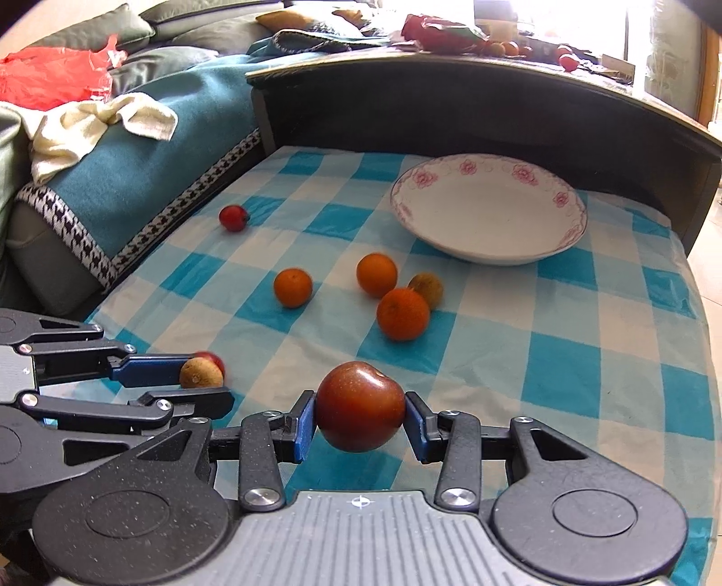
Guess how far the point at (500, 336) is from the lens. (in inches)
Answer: 8.2
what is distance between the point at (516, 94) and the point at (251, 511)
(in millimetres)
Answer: 382
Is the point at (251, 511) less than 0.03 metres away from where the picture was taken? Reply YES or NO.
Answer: NO
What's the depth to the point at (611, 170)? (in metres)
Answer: 0.266
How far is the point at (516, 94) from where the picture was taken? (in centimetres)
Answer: 26.0
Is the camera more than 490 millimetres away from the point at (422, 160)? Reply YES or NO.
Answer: NO
